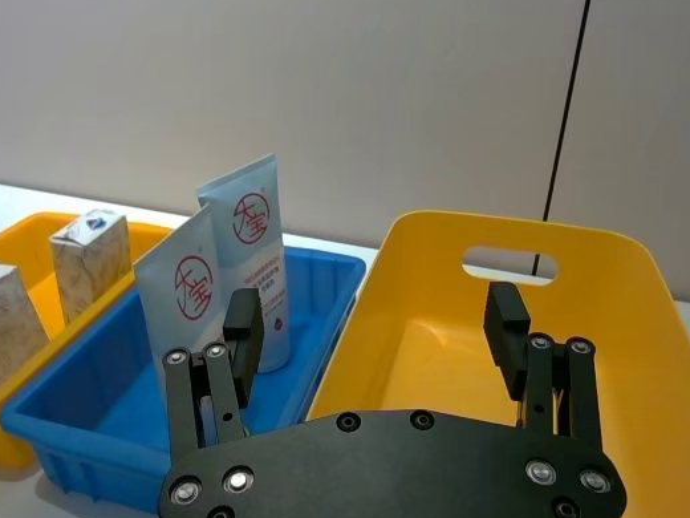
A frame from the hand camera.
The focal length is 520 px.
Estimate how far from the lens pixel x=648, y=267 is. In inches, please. Maybe 14.2 in.
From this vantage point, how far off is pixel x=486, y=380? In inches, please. It's about 16.6 in away.
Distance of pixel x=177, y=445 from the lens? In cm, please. Close to 13.4 cm.
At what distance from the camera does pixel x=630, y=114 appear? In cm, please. Depth: 42.5 cm.
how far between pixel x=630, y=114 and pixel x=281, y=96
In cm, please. They're about 32.6 cm apart.
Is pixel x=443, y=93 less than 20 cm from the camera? Nope
